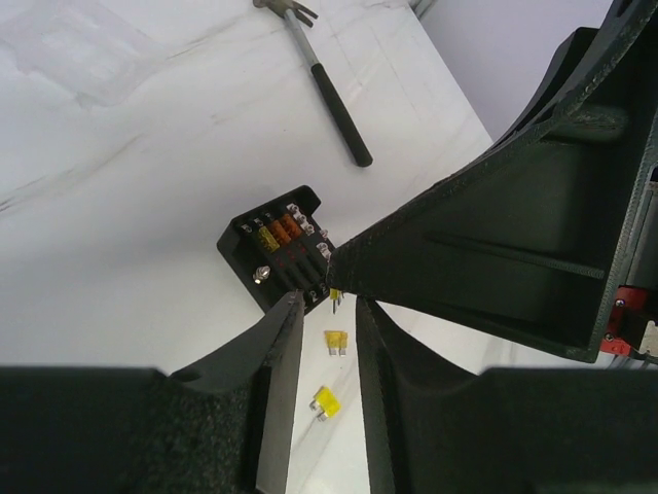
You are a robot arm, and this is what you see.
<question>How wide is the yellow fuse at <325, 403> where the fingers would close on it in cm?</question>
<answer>1.8 centimeters</answer>
